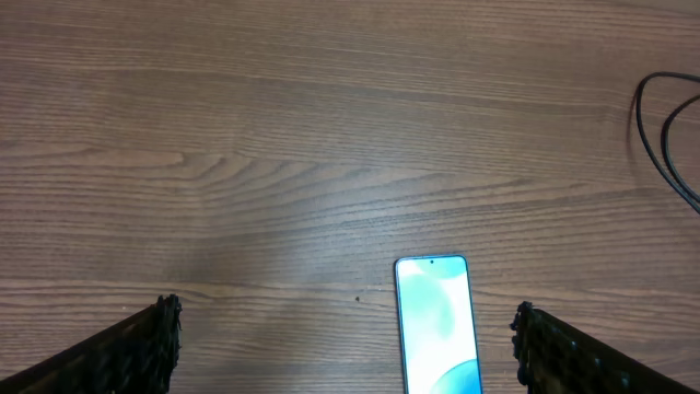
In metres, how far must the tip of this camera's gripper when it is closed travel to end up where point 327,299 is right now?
0.255

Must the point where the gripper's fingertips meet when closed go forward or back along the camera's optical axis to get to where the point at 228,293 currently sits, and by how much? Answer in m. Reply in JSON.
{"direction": "forward", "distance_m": 0.233}

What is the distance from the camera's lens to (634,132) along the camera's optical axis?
0.437 m

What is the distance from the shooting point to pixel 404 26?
41.5 cm

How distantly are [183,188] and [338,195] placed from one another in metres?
0.150

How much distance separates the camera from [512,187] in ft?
1.296

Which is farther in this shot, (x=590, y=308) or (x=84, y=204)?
(x=590, y=308)

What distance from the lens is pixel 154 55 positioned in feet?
1.190

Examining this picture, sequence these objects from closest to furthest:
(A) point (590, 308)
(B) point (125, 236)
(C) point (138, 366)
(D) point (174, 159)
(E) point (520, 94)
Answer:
(C) point (138, 366)
(B) point (125, 236)
(D) point (174, 159)
(A) point (590, 308)
(E) point (520, 94)

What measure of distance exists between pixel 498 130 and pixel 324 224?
0.746ft

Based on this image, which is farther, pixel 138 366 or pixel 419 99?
pixel 419 99

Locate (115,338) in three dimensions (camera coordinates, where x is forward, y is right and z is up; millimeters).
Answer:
(73, -49, -29)

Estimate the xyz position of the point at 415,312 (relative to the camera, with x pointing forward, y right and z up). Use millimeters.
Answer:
(344, 62, -111)

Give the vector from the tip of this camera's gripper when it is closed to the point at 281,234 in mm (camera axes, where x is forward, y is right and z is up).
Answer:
(251, -67, -2)

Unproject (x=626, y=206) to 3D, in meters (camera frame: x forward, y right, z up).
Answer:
(0.413, 0.323, -0.010)

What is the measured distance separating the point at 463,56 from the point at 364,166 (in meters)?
0.186

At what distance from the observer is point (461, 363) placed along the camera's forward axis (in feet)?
1.119

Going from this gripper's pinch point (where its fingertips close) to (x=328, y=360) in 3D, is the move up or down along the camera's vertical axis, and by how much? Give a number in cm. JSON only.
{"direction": "down", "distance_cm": 11.8}

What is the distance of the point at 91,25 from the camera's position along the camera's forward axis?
0.359 meters

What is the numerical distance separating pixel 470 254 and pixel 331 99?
0.221 m

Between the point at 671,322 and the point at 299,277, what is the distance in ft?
1.363

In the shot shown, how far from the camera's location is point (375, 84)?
394mm

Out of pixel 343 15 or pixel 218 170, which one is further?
pixel 343 15

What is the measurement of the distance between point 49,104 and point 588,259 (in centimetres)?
57.9

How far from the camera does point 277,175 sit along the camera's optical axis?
357 millimetres

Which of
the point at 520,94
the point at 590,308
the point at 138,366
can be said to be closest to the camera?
the point at 138,366

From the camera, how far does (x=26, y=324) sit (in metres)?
0.299
